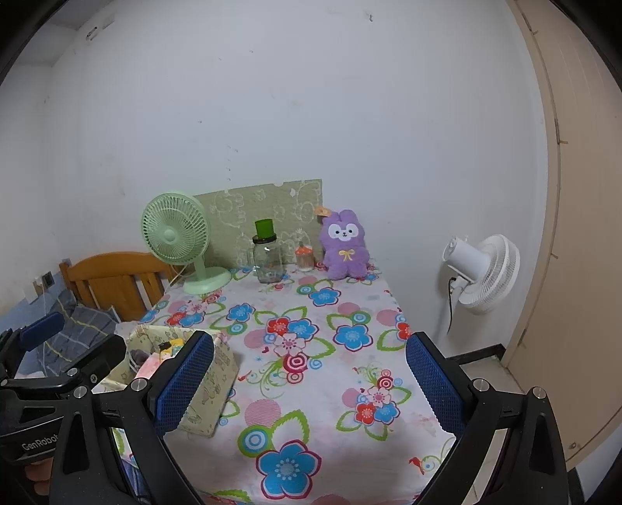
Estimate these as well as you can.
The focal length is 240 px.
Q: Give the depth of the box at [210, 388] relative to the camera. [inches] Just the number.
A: 11.4
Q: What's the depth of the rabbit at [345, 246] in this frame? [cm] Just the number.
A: 68.7
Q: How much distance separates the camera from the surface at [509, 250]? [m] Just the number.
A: 0.542
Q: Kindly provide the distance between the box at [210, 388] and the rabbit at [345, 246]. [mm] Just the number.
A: 523
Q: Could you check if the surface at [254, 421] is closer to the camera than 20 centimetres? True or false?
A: False.
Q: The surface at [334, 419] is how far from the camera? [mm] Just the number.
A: 297
